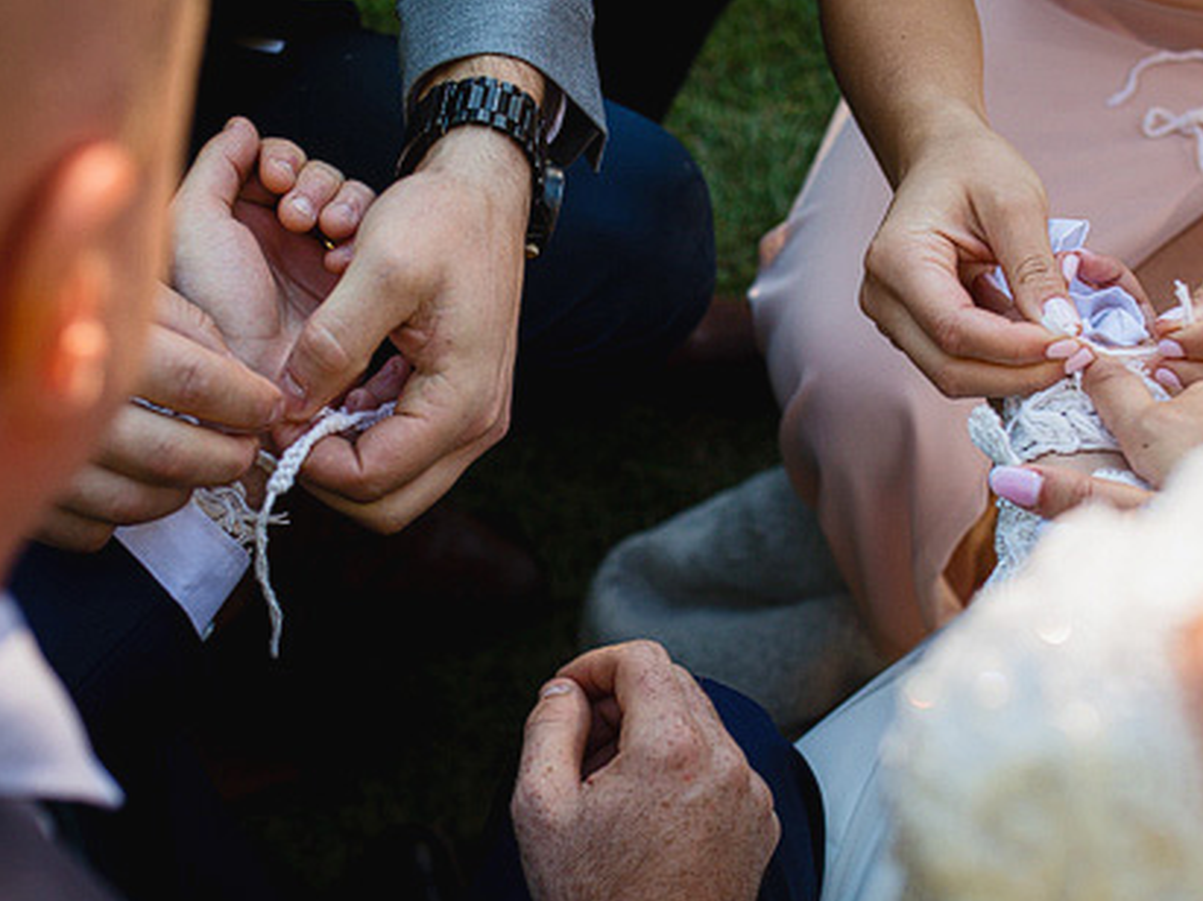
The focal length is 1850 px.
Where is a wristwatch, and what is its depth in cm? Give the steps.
Location: (504, 121)
Edge pixels: (428, 89), (560, 203)
Size in the image = √((560 - 428)² + (203 - 89)²) = 174 px
Physical size ≈ 8.0 cm
Distance from the camera = focal length · physical size / size in the image = 1850 · 8.0 / 174 = 85.1 cm
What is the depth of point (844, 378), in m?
0.930
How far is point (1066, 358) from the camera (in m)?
0.752
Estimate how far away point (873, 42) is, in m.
0.903
